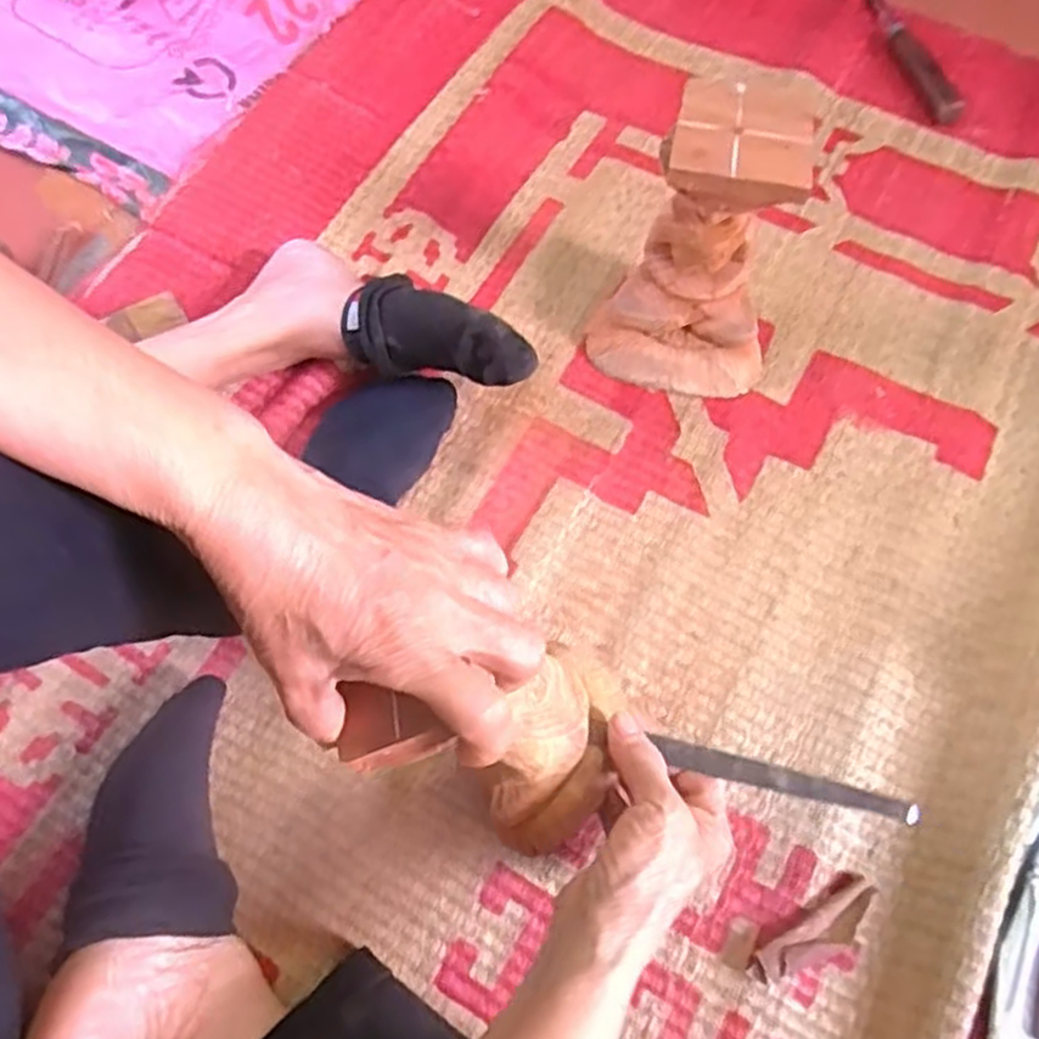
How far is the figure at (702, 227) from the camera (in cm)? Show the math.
Edge pixels: (752, 78), (666, 392)
Physical size ~ 21.1 cm
Apparent size = sqrt((752 - 666)**2 + (392 - 78)**2) = 326 px
Focal length ~ 860 px
Depth = focal length * physical size / apparent size = 860 * 21.1 / 326 = 55.7 cm
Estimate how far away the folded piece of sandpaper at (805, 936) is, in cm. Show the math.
Edge pixels: (762, 981), (875, 887)
Physical size ~ 8.1 cm
Apparent size = sqrt((875 - 762)**2 + (981 - 887)**2) = 147 px
Depth = focal length * physical size / apparent size = 860 * 8.1 / 147 = 47.4 cm
